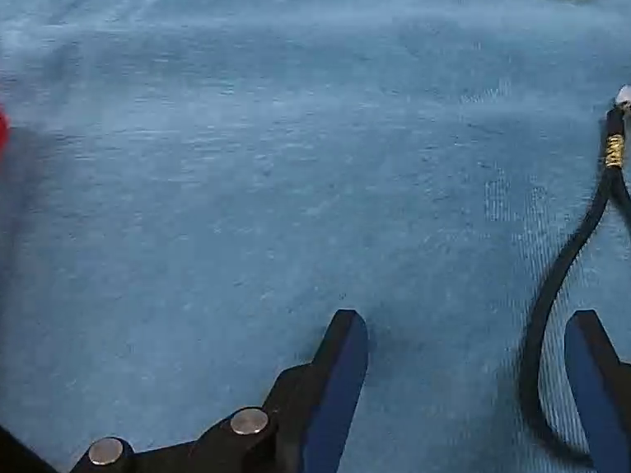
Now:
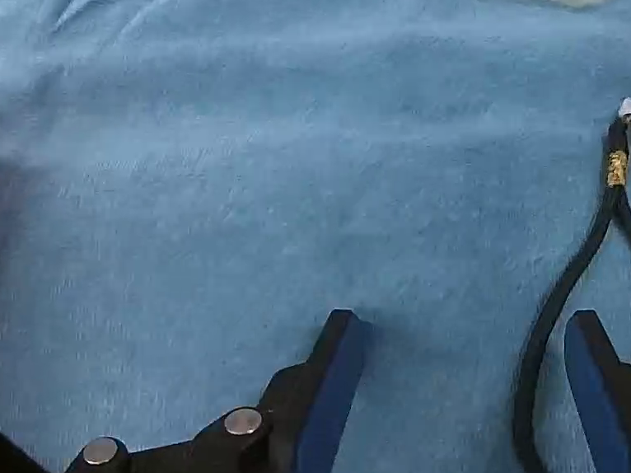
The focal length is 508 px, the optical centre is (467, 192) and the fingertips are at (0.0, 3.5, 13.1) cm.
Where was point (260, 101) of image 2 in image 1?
[274, 80]
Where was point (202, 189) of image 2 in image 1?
[217, 165]
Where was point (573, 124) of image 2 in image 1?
[574, 109]
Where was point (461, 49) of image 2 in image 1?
[467, 35]
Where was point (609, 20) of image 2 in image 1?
[608, 12]
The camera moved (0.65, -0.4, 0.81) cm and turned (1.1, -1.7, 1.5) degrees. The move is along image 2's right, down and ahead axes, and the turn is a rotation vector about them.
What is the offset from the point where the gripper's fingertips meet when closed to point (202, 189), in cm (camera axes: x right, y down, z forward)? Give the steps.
Match in image 1: (217, 165)
Lens distortion: too large to triangulate
Estimated depth ≈ 13.0 cm
Right of the camera ≈ -7.5 cm
Down from the camera ≈ -0.1 cm
Offset = (right, down, depth) − fingertips = (-7.5, -0.1, 13.0) − (0.0, 3.5, 13.1) = (-7.5, -3.6, -0.1) cm
Is that point where the fingertips would close? no
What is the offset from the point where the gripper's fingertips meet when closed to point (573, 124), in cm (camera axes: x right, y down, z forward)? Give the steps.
Match in image 1: (574, 109)
Lens distortion: small
Without the rotation = (574, 109) rotated by (-1.1, 1.7, -1.5) degrees = (587, 115)
Parallax in x = 587 − 573 = 14 px
Pixels from centre = 587 − 467 = 120 px
Depth = (focal length × move right − pixels from centre × move ahead) ÷ parallax = (508 × 0.65 − 120 × 0.81) ÷ 14 = (330.2 − 97.2) ÷ 14 = 233 ÷ 14 = 16.6 cm
Right of the camera = (x − centre x) × depth ÷ focal length = (573 − 467) × 16.6 ÷ 508 = 3.5 cm
Down from the camera = (y − centre y) × depth ÷ focal length = (124 − 192) × 16.6 ÷ 508 = -2.2 cm
Offset = (right, down, depth) − fingertips = (3.5, -2.2, 16.6) − (0.0, 3.5, 13.1) = (3.5, -5.7, 3.5) cm
Is that point where the fingertips would close? no
